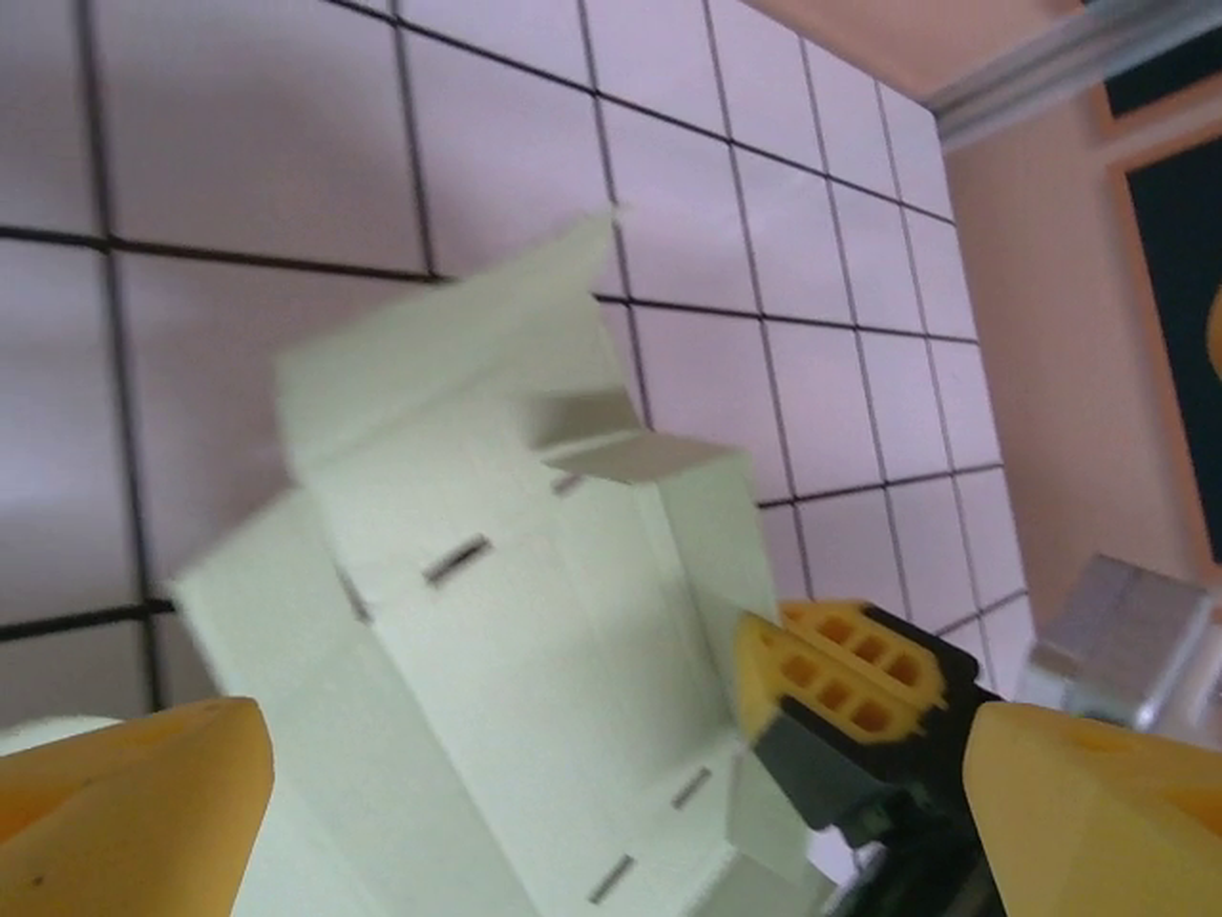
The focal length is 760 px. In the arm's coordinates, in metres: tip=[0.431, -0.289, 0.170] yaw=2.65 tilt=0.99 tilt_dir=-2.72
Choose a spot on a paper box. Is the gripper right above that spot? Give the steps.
Paper box: at (478, 621)
Going straight down, the gripper lands at: (223, 699)
Gap right in the picture ~ 0.053 m
Gap up in the picture ~ 0.022 m
Picture right, in the arm's axes = (cos(yaw), sin(yaw)) = (cos(2.65), sin(2.65)) = (-0.882, 0.472)
Picture up, in the arm's axes = (-sin(yaw), cos(yaw)) = (-0.472, -0.882)
Move = gap right * picture right + gap up * picture up = 0.053 * (-0.882, 0.472) + 0.022 * (-0.472, -0.882) = (-0.057, 0.006) m
New position = tip + move = (0.431, -0.289) + (-0.057, 0.006) = (0.374, -0.283) m
Distance to move = sqrt((-0.057)**2 + 0.006**2) = 0.057 m
Lined up (within 0.02 m)? 0.057 >= 0.02, so no
